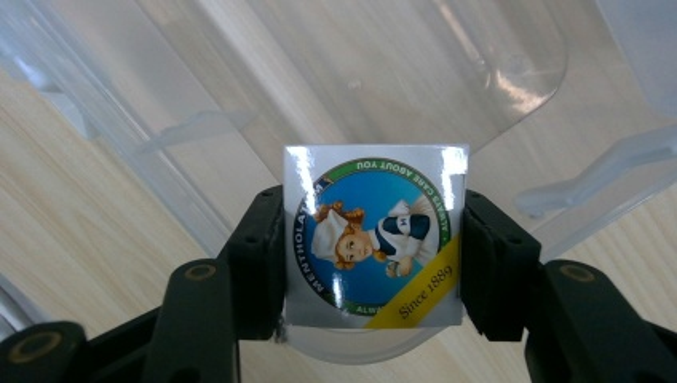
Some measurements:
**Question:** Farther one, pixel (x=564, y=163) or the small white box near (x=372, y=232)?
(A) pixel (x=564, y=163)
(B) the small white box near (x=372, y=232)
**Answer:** A

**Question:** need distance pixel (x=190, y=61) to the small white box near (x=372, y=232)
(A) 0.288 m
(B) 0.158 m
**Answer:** B

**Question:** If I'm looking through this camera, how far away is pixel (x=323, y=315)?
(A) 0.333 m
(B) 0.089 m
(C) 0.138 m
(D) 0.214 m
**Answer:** B

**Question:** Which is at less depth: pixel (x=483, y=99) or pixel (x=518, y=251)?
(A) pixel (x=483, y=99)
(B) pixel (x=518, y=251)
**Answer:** B

